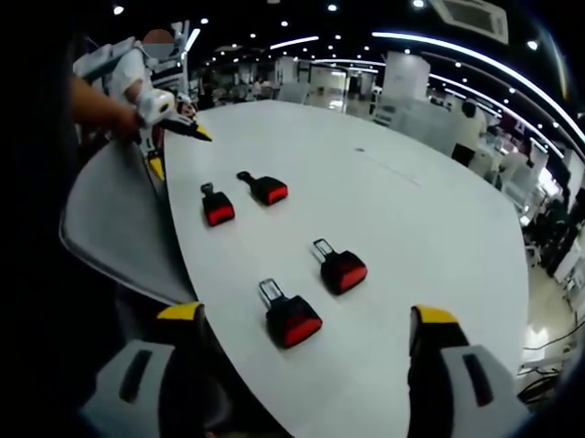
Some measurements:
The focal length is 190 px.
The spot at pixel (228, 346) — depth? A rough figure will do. ~18cm
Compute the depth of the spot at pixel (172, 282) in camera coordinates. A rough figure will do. ~21cm
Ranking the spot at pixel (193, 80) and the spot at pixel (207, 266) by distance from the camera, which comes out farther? the spot at pixel (193, 80)
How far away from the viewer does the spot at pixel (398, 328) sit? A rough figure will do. ~20cm
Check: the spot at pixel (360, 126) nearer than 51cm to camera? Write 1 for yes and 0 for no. 0
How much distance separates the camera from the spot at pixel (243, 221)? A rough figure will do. ~33cm
